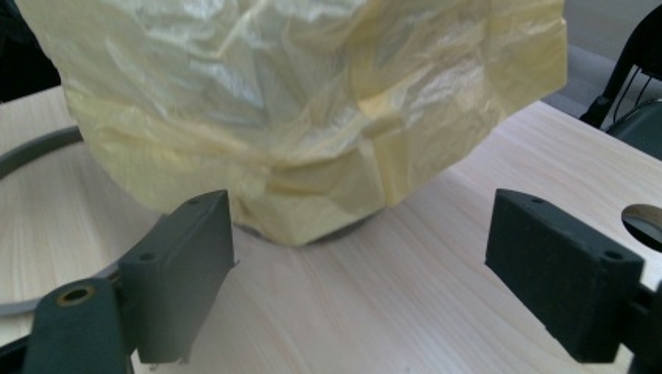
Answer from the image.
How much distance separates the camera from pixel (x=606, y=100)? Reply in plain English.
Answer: From the lens, pixel (x=606, y=100) is about 60.4 centimeters away.
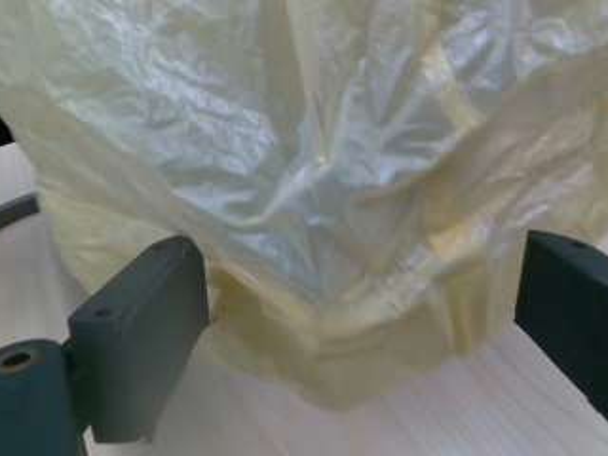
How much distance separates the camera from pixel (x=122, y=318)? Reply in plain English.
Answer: From the lens, pixel (x=122, y=318) is about 6.7 centimeters away.
